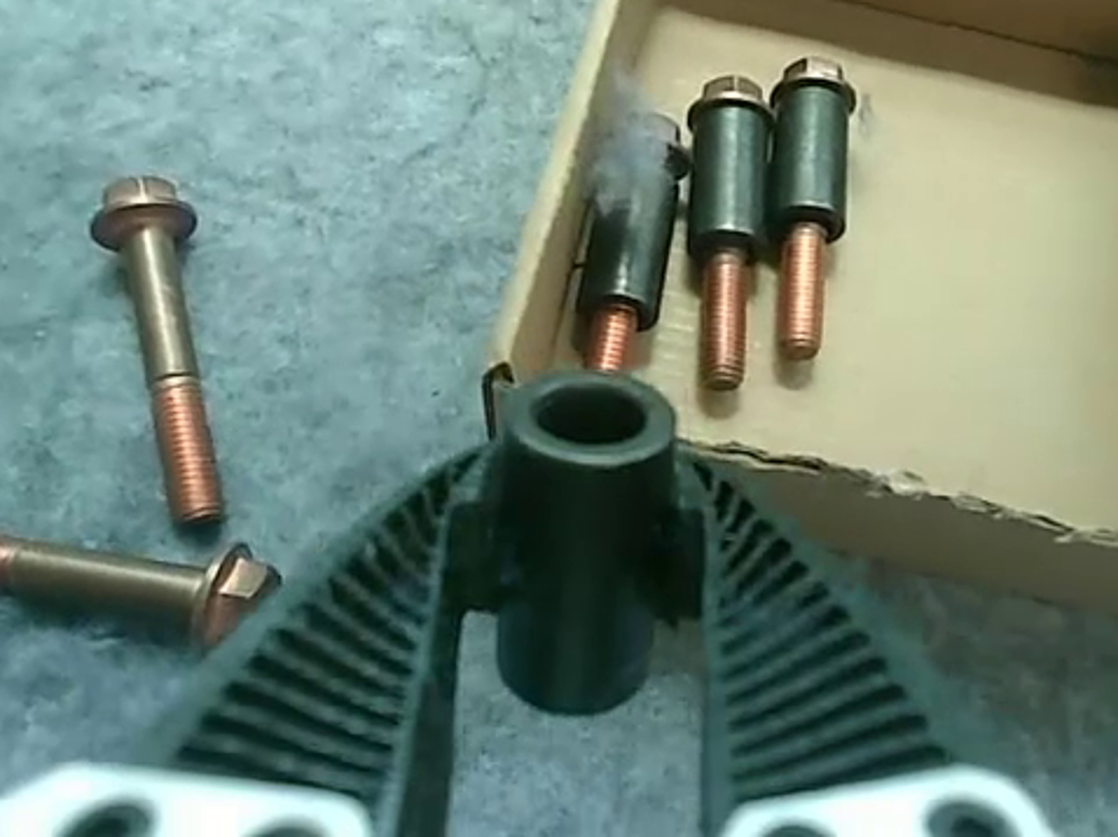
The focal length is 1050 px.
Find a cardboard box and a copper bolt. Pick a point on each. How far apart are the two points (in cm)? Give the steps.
Cardboard box: pixel (1077, 393), depth: about 23.8 cm
Copper bolt: pixel (141, 223), depth: about 22.0 cm
Gap across the image: about 20.5 cm
Depth gap = 23.8 - 22.0 = 1.8 cm
Total distance = sqrt(gap across the image^2 + depth gap^2) = sqrt(20.5^2 + 1.8^2) = 20.6 cm
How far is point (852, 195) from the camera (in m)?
0.257
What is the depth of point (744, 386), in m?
0.229
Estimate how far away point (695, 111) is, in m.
0.246
